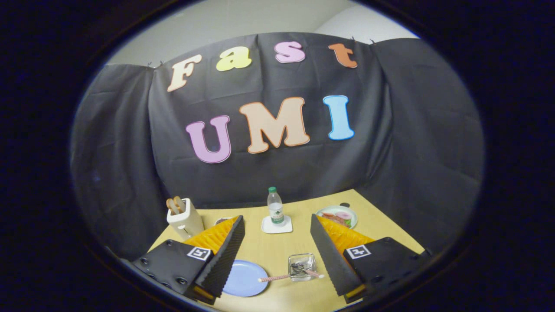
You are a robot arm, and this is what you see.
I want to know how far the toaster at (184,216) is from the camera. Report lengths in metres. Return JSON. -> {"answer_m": 0.441}
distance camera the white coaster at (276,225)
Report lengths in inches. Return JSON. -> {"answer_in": 22.9}
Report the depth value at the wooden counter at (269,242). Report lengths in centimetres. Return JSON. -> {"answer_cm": 48.9}
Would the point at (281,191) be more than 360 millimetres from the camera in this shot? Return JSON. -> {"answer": true}
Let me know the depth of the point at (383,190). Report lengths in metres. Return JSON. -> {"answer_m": 0.779}
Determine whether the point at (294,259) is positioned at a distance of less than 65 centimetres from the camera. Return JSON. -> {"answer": true}
